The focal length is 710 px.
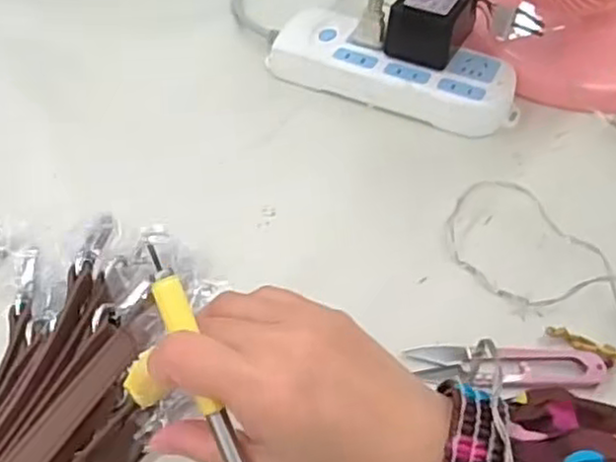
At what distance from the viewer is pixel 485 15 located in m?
0.572

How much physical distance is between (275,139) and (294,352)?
272mm

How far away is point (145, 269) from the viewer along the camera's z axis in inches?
15.87

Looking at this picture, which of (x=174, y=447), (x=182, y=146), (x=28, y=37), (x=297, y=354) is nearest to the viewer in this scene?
(x=297, y=354)

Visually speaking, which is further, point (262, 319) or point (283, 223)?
point (283, 223)

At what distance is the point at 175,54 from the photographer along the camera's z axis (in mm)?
587

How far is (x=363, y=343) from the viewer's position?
0.971 ft

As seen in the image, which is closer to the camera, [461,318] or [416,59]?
[461,318]

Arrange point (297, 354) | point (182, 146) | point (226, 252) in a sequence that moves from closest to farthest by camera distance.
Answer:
1. point (297, 354)
2. point (226, 252)
3. point (182, 146)

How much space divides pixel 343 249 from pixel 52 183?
0.671 feet

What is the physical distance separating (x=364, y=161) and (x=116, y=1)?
30.1cm

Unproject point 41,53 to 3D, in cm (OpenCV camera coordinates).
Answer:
(-21.8, -14.5, 57.7)

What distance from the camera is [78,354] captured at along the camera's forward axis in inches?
13.72

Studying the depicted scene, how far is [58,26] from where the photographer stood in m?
0.606

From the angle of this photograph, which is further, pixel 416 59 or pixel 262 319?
pixel 416 59

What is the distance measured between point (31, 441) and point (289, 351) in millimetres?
136

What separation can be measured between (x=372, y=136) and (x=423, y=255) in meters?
0.118

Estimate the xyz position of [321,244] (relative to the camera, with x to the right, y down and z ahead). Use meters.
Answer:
(0.008, 0.008, 0.446)

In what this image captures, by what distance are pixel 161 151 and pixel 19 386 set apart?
0.736 ft

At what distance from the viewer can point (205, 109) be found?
1.787 feet

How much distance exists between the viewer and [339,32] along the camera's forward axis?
1.848 feet

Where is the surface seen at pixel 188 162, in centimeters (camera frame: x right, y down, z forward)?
(-8.6, -4.9, 50.6)

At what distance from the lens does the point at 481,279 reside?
16.63 inches
